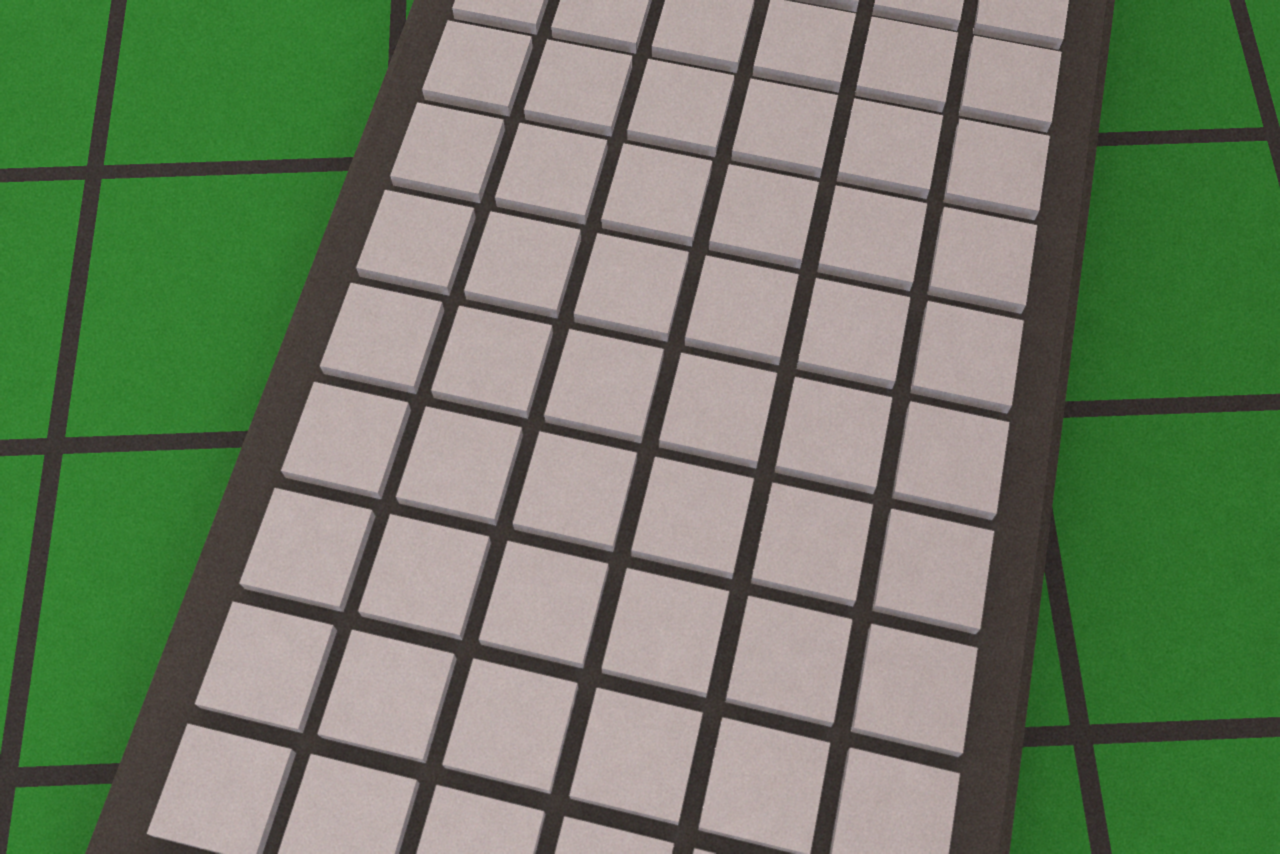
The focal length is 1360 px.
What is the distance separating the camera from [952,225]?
0.768 ft

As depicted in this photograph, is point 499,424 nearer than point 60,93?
Yes

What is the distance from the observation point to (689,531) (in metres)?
0.21

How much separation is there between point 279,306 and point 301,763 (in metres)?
0.09

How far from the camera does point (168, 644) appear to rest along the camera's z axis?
209 mm

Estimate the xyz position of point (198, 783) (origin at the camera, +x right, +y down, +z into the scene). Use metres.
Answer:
(-0.064, 0.051, 0.196)

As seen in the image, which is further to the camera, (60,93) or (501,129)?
(60,93)

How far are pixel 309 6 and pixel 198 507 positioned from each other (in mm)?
108

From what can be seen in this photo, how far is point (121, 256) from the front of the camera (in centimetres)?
25.1

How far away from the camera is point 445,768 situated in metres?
0.20

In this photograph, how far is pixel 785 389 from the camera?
0.738 feet

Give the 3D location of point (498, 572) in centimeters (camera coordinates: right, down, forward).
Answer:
(-2.2, 2.2, 20.9)

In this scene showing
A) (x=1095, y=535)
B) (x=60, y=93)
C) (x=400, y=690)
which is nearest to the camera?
(x=400, y=690)

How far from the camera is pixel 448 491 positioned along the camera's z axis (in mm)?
214

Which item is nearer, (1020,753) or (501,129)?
(1020,753)

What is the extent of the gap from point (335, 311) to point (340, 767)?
77 millimetres

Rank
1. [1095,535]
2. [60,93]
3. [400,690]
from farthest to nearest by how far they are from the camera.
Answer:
[60,93]
[1095,535]
[400,690]

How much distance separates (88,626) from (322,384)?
0.06m

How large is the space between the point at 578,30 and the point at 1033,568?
126mm

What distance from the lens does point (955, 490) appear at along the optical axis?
0.21 m

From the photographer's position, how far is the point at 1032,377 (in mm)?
226

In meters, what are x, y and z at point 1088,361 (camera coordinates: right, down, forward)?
(0.080, -0.012, 0.243)

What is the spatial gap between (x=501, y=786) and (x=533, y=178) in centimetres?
10.3
